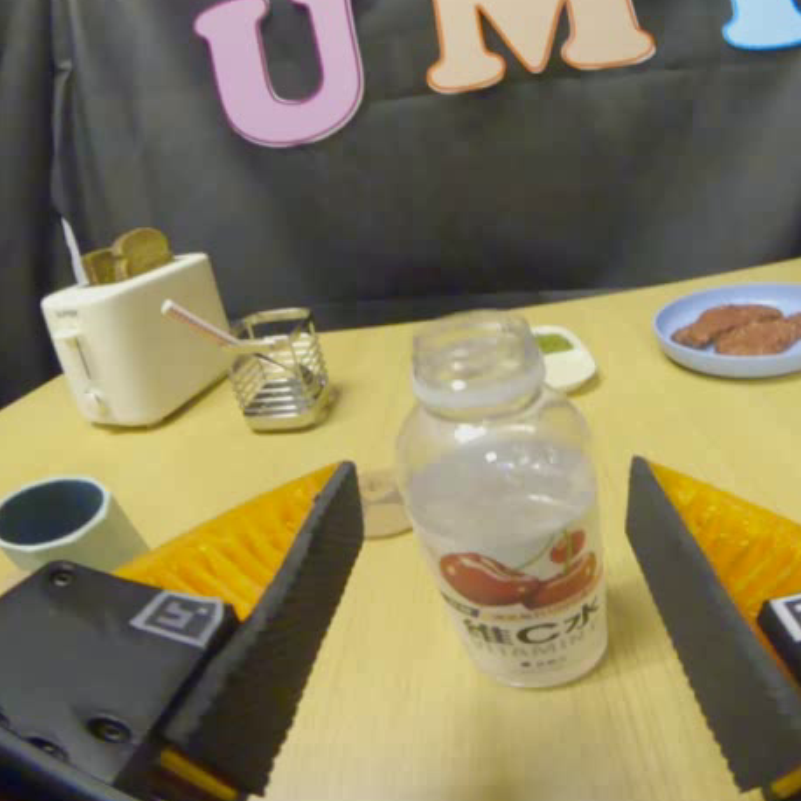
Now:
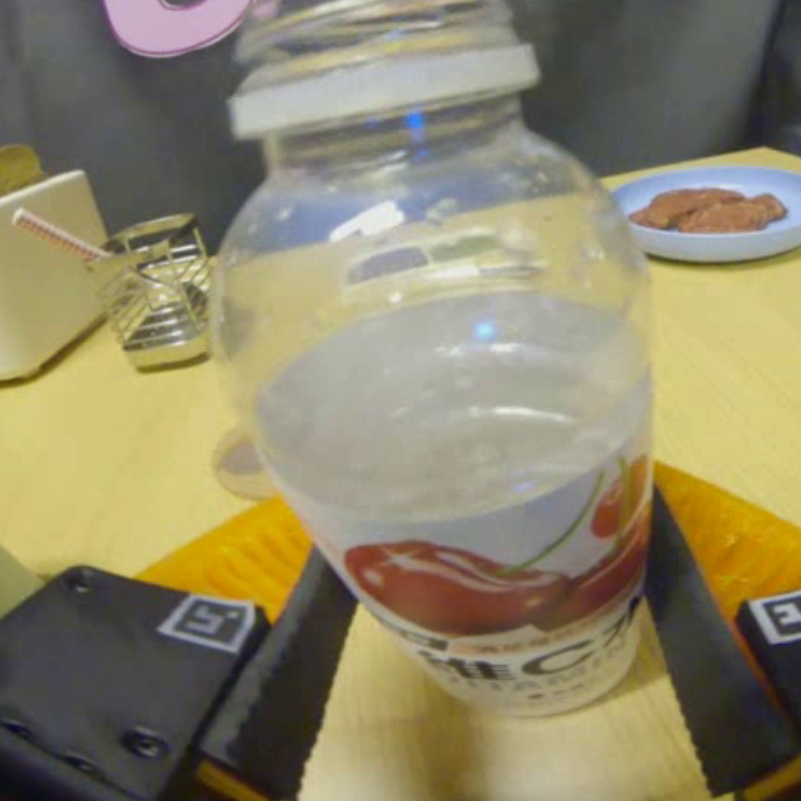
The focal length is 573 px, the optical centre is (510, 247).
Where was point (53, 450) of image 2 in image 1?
[180, 493]
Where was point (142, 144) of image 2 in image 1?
[257, 228]
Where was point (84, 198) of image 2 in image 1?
[207, 279]
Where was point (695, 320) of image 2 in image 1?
[708, 430]
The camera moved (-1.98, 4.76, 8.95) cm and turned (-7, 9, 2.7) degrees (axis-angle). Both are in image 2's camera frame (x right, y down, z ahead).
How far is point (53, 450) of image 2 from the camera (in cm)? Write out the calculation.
In image 1: (180, 493)
Lens distortion: too large to triangulate
Depth ~ 24.8 cm
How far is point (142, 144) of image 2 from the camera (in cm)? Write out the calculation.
In image 1: (257, 228)
Lens distortion: too large to triangulate
Depth ~ 70.5 cm
